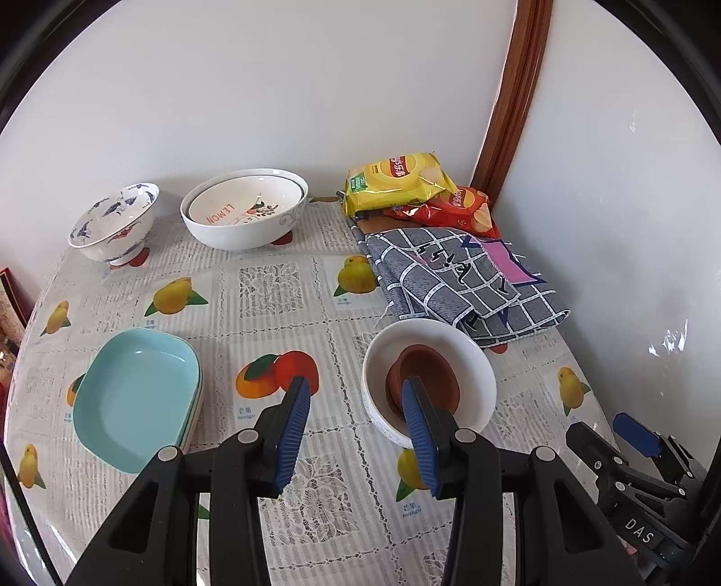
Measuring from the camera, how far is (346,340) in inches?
11.86

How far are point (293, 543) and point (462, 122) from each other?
73.0 centimetres

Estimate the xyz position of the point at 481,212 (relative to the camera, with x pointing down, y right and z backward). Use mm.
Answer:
(-172, 211, -413)

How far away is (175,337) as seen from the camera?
0.746ft

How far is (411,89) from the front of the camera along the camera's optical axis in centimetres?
39.1

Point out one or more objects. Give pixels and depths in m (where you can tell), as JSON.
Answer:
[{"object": "folded grey checked cloth", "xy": [463, 279], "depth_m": 0.352}, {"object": "white bowl", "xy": [468, 356], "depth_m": 0.248}, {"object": "blue-patterned footed bowl", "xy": [112, 221]}, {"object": "fruit-print tablecloth", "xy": [279, 288], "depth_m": 0.336}]

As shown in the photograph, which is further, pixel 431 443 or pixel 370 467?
pixel 370 467

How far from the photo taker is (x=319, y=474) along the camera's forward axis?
0.686 ft

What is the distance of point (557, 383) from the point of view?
11.64 inches

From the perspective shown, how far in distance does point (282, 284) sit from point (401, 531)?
30.3cm

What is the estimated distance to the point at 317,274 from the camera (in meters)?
0.356

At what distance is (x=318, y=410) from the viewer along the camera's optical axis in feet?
0.813

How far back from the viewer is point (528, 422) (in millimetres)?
258

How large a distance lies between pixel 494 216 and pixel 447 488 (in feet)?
2.264

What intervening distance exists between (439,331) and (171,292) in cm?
32.1

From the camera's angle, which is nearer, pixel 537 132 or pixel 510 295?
pixel 510 295

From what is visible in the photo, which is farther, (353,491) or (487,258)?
(487,258)

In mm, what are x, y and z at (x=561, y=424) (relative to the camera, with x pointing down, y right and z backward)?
(139, 257, -256)
